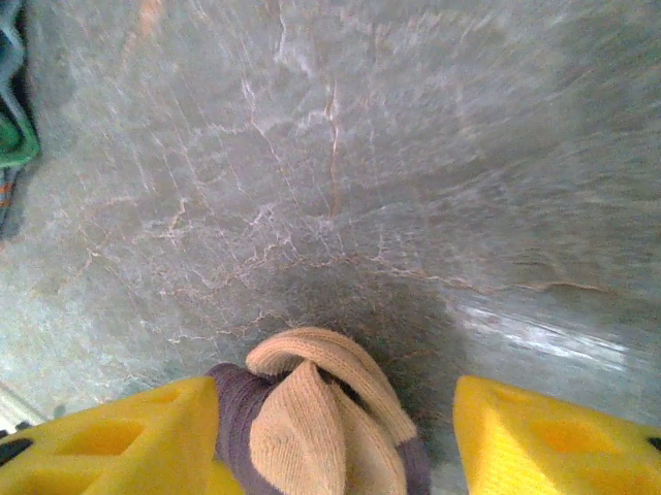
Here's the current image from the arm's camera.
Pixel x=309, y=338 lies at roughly 5.3 inches from the camera.
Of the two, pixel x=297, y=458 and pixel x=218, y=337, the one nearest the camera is pixel x=297, y=458.
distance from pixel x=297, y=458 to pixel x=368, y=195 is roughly 3.2 inches
